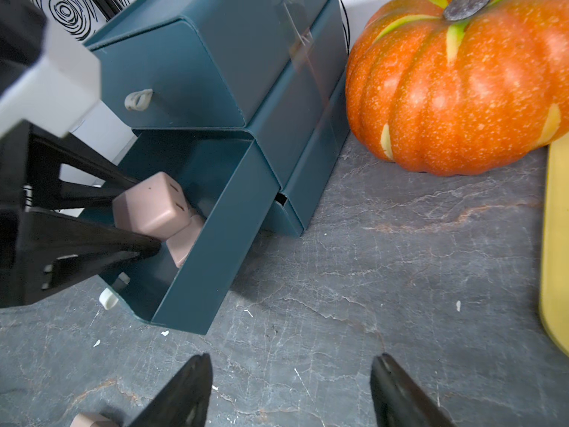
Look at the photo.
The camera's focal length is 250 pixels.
1. What advance is still needed to bring the fingertips level with the orange pumpkin? (in millimetres) Return JSON.
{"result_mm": 152}
2. What advance is still needed to bring the fingertips level with the pale pink plug located at (151,209)? (in millimetres) Return JSON.
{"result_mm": 99}
3. Left/right offset of the orange pumpkin with respect to the end effector? (in millimetres) Return JSON. Count right as positive.
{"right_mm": 133}
4. How should the TCP move vertically in its camera image, up or down, to point straight at the pale pink plug located at (151,209)? Return JSON.
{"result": "up"}
5. Find the left/right offset of the pale pink plug located at (151,209) relative to the tips of the gripper. (in millimetres) Return JSON. Use signs: + is right.
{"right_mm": -99}
6. Give the vertical distance between the gripper's pointing direction and the orange pumpkin in the hand-mounted camera view. (in millimetres) Return JSON. Use signs: + is up.
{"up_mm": 86}
